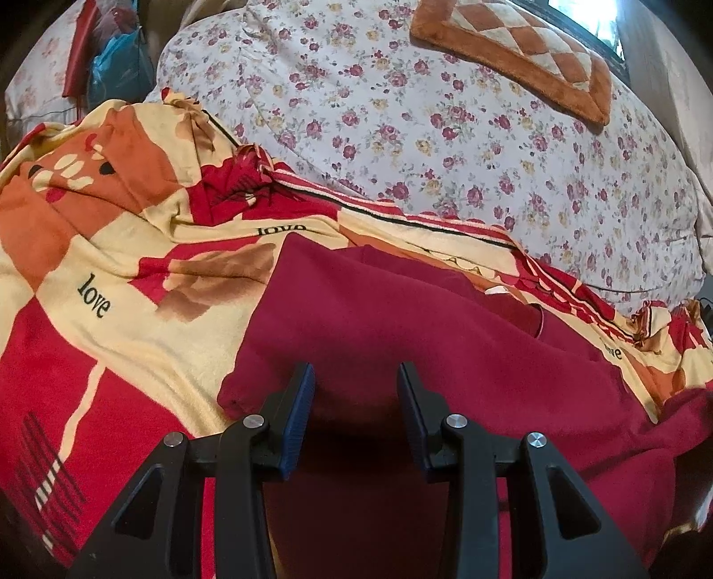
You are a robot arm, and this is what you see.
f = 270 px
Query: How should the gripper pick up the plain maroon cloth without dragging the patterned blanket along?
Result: Pinch only a raised fold or edge of the maroon cloth and lift it gently, keeping the fingertips clear of the blanket below.
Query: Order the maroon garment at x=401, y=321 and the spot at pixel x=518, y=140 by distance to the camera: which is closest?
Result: maroon garment at x=401, y=321
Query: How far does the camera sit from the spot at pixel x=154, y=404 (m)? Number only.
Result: 0.110
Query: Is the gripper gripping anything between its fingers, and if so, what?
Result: No, its fingers are open and not gripping anything
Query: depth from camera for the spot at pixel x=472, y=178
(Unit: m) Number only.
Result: 0.348
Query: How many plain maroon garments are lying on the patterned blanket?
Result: One
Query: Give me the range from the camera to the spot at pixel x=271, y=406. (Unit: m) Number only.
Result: 0.089
